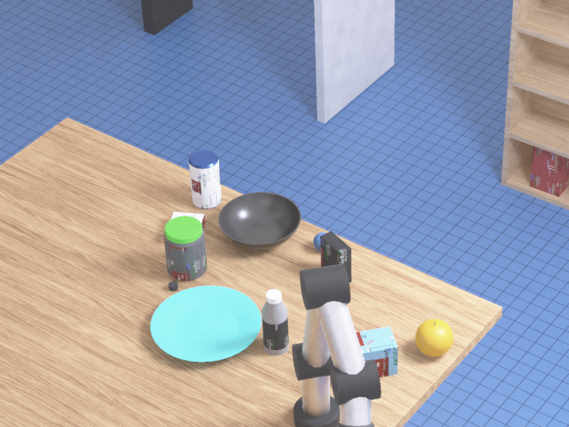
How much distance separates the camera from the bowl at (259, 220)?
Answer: Maybe 349 cm.
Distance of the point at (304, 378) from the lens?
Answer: Close to 290 cm.
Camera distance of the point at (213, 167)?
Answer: That's 347 cm.
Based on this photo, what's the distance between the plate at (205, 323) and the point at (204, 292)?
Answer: They're about 8 cm apart.
